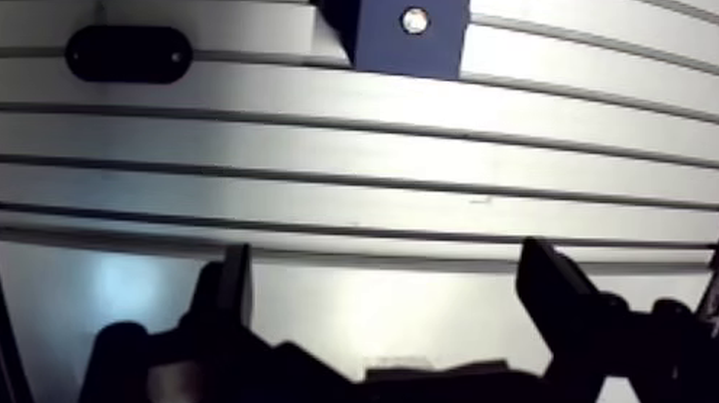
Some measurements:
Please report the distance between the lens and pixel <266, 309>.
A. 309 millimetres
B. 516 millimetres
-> B
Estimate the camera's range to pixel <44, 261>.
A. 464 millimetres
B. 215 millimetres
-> A
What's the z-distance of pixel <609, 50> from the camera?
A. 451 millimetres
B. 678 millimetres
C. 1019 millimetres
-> A
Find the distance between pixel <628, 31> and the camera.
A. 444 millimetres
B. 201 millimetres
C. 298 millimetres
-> A
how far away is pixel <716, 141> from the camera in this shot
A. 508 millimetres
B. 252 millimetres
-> A
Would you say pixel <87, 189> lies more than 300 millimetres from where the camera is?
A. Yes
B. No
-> A
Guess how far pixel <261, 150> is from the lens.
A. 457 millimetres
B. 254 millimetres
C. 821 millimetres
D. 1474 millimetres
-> A
